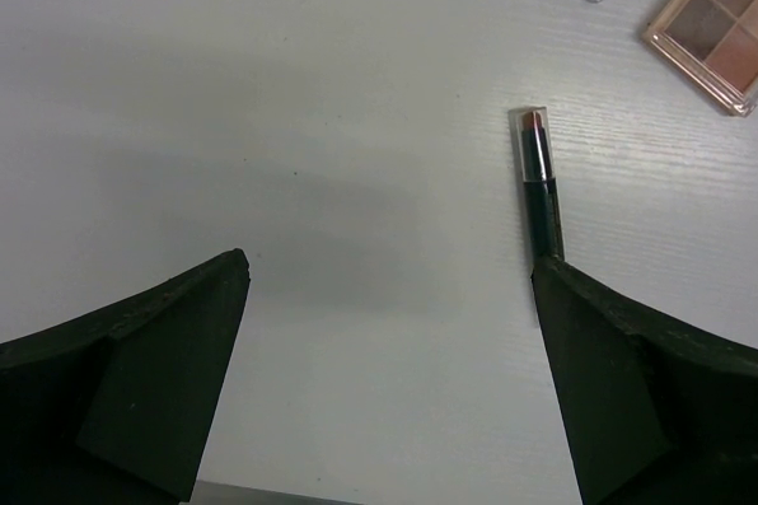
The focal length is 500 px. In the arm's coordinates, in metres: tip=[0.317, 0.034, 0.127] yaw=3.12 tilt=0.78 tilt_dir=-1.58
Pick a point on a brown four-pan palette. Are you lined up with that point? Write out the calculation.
Brown four-pan palette: pixel (739, 20)
Going straight down, the gripper lands at: (399, 215)
Gap right in the image ≈ 0.170 m
Gap up in the image ≈ 0.098 m
Image right, in the arm's axes = (cos(yaw), sin(yaw)) = (cos(3.12), sin(3.12)) = (-1.000, 0.022)
Image up, in the arm's axes = (-sin(yaw), cos(yaw)) = (-0.022, -1.000)
Move = gap right · image right + gap up · image up = 0.170 · (-1.000, 0.022) + 0.098 · (-0.022, -1.000) = (-0.172, -0.094) m
New position = tip + move = (0.317, 0.034) + (-0.172, -0.094) = (0.145, -0.060) m
Length of the move = √((-0.172)² + (-0.094)²) = 0.196 m
Lined up (within 0.02 m)? 0.196 ≥ 0.02, so no
